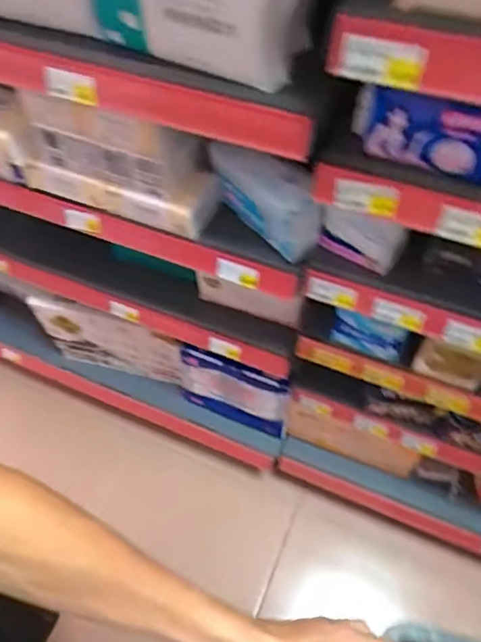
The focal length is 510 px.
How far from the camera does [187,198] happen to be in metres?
0.678

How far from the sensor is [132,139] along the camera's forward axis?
0.617 m

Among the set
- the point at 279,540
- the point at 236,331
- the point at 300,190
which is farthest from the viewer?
the point at 279,540

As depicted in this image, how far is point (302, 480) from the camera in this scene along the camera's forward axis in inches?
48.15

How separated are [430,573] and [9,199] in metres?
1.167

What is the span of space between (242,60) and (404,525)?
1.055m

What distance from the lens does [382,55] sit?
0.396 metres

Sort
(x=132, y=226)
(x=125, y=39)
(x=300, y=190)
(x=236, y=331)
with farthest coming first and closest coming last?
(x=236, y=331) > (x=132, y=226) > (x=300, y=190) > (x=125, y=39)

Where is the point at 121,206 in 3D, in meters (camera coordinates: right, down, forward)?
(-0.172, -0.165, 0.740)

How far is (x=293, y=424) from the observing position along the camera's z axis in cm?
116.6

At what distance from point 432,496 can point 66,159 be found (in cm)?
98.6

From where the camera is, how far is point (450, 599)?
1.137 m

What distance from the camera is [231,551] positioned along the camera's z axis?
1327mm

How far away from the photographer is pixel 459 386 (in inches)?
29.48

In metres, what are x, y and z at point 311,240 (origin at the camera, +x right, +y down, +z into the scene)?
(0.094, -0.108, 0.684)

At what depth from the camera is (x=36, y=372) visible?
1.419 m

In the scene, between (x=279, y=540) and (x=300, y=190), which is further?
(x=279, y=540)

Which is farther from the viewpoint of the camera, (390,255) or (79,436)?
(79,436)

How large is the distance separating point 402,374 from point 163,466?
92.5 centimetres

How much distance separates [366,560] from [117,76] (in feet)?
3.800

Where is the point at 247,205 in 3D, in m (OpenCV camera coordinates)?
(0.009, -0.151, 0.673)

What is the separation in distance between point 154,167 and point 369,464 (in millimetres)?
816
